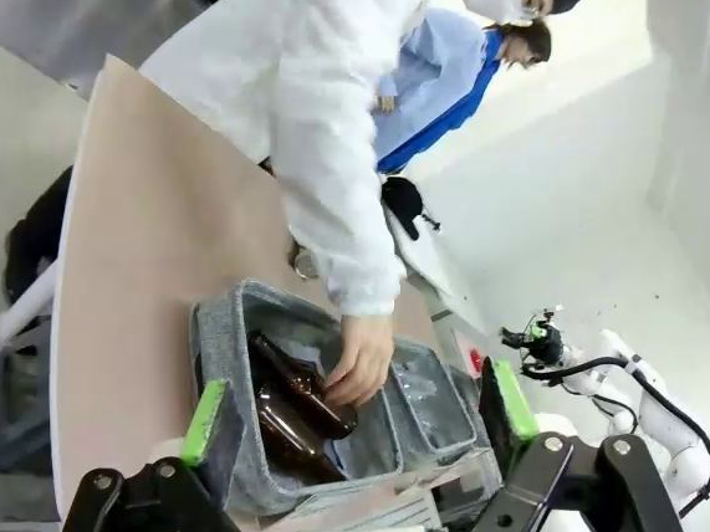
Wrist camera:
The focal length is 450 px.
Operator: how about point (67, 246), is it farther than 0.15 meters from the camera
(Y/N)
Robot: Y
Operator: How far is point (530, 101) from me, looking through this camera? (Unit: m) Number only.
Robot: 2.25
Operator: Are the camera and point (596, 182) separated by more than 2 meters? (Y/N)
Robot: Y
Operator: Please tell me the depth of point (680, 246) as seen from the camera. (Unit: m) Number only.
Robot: 3.07
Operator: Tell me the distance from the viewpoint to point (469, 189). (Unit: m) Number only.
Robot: 2.77
